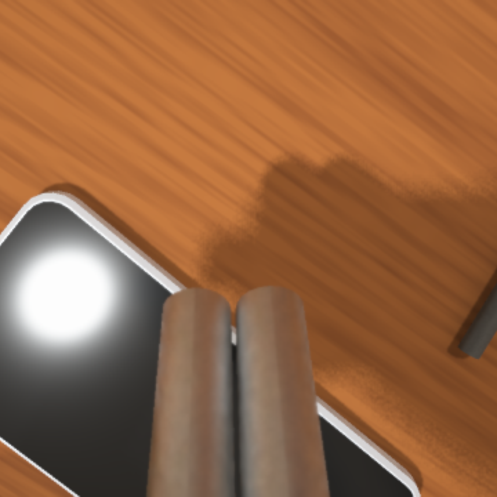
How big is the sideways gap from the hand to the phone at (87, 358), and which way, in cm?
4.0 centimetres to the left.
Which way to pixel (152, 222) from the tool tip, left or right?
Left.
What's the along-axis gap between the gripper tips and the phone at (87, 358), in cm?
~2.9 centimetres.
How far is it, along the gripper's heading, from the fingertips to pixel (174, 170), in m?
~0.062 metres.
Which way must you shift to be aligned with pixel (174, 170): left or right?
Left.
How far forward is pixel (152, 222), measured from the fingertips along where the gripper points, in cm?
~5.4 centimetres.
